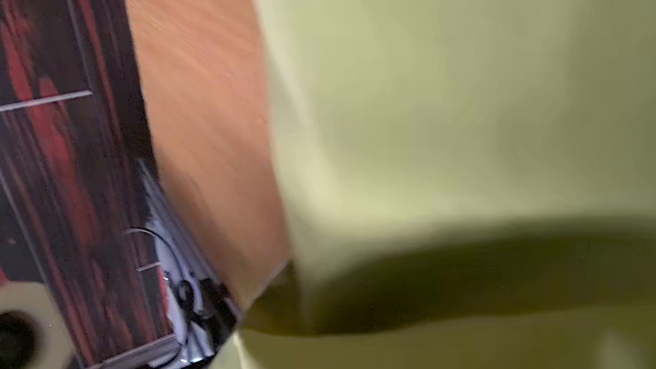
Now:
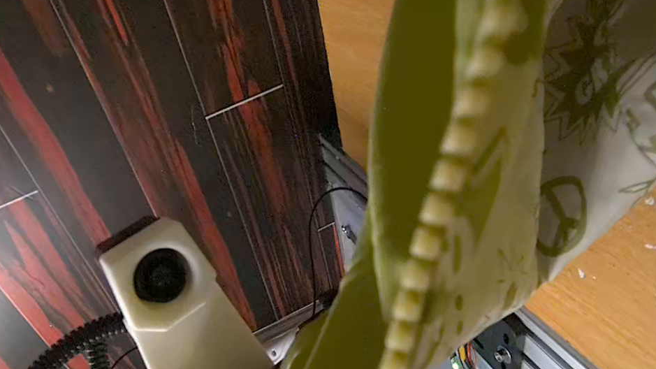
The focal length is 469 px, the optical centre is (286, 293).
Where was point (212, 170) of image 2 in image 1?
out of view
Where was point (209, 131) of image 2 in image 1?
out of view
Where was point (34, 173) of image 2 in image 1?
out of view
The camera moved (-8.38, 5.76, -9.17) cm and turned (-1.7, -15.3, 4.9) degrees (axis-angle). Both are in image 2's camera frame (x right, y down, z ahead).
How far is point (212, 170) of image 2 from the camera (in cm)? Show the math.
In image 1: out of view, so can't triangulate
Depth ≈ 65.6 cm
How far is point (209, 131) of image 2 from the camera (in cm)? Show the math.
In image 1: out of view, so can't triangulate
Depth ≈ 62.5 cm
